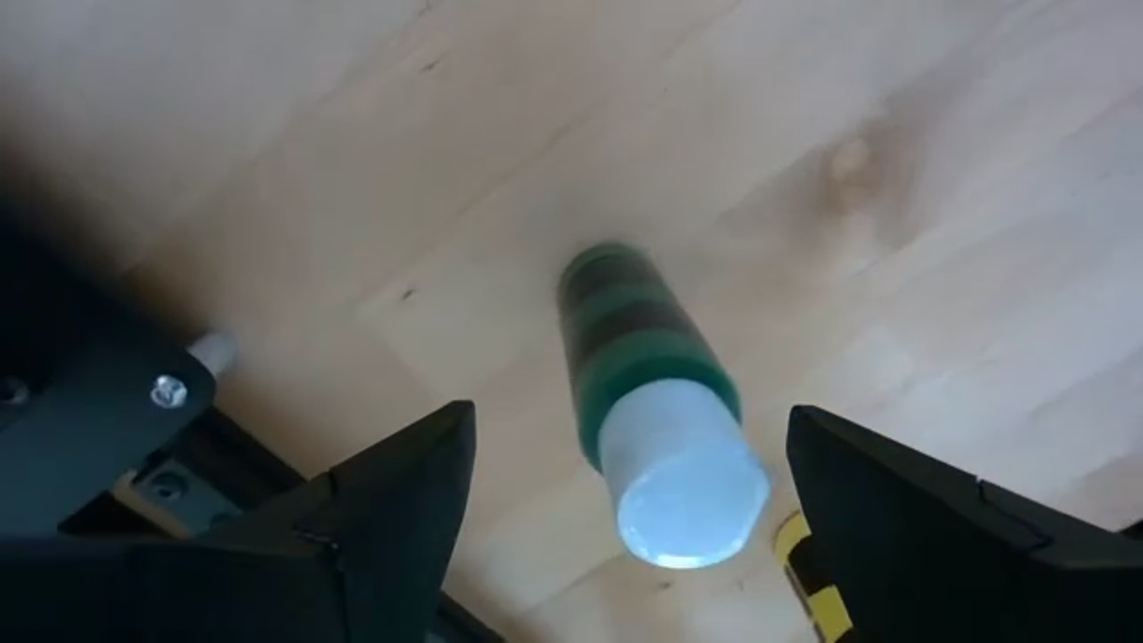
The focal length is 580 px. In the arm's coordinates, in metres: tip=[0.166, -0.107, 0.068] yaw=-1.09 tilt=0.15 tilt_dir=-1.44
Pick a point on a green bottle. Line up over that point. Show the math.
Green bottle: pixel (652, 411)
Spot straight below the gripper: (630, 427)
Error right in the picture ≈ 0.003 m
Error up in the picture ≈ 0.008 m
Picture right, in the arm's axes = (cos(yaw), sin(yaw)) = (cos(-1.09), sin(-1.09)) = (0.462, -0.887)
Picture up, in the arm's axes = (-sin(yaw), cos(yaw)) = (0.887, 0.462)
Move = error right * picture right + error up * picture up = 0.003 * (0.462, -0.887) + 0.008 * (0.887, 0.462) = (0.008, 0.001) m
New position = tip + move = (0.166, -0.107) + (0.008, 0.001) = (0.174, -0.106) m
Distance to move = sqrt(0.008^2 + 0.001^2) = 0.008 m
Lined up before the move (within 0.02 m)? 0.008 < 0.02, so yes
